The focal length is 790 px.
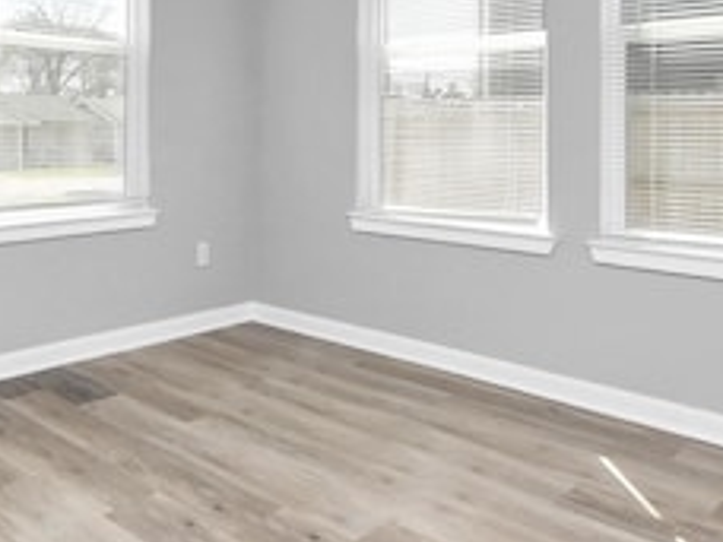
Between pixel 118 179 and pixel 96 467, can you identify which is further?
pixel 118 179

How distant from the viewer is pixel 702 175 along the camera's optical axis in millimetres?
3071

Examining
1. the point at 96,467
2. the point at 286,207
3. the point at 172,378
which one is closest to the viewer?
the point at 96,467

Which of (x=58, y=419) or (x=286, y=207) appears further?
(x=286, y=207)

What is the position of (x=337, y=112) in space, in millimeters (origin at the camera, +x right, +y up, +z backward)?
(-140, 832, -3975)

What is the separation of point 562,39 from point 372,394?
1.63 m

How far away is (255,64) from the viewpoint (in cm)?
425

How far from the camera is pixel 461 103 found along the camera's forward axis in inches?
143

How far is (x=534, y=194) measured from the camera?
3455 mm

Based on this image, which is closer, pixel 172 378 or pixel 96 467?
pixel 96 467

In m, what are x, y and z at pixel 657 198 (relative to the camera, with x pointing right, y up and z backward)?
(1.09, 0.31, -3.18)

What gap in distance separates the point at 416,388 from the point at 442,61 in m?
1.46

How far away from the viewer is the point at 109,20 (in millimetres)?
3531

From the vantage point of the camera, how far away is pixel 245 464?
271 centimetres

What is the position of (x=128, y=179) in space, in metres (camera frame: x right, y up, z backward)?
(-1.18, 0.47, -3.80)

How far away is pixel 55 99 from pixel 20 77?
208mm

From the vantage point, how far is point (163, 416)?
303 cm

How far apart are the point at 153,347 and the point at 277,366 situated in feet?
2.15

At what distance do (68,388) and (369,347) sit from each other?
4.77 feet

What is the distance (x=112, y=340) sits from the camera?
3.73 m

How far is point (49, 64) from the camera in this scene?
3312 millimetres

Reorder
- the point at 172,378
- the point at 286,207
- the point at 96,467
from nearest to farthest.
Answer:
1. the point at 96,467
2. the point at 172,378
3. the point at 286,207

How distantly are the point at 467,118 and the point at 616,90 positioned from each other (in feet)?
2.22
